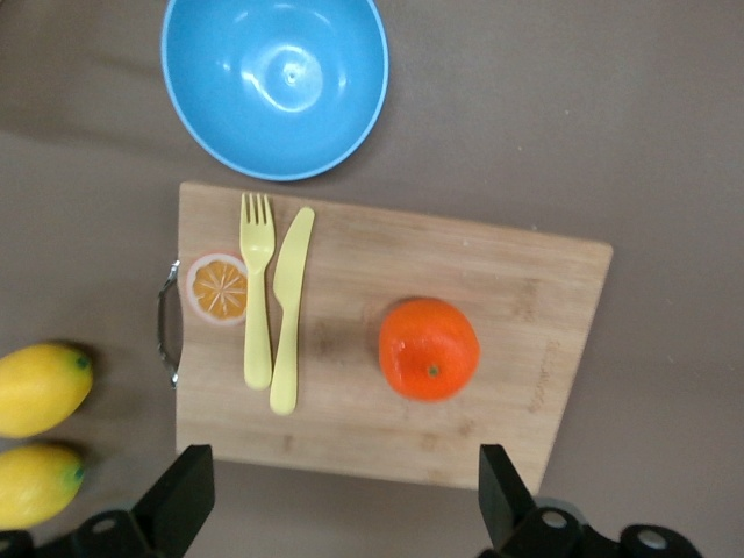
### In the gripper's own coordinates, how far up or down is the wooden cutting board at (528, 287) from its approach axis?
up 1.7 inches

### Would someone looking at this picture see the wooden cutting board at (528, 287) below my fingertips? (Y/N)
N

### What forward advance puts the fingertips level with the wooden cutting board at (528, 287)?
approximately 7.7 inches

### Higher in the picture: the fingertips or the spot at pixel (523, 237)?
the spot at pixel (523, 237)

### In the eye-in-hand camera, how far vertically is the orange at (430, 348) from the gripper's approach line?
up 0.2 inches

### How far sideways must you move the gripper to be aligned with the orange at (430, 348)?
right 1.9 inches

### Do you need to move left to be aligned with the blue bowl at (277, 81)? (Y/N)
Y

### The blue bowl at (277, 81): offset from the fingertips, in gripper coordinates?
left 2.3 inches / up 7.4 inches / forward 6.3 inches

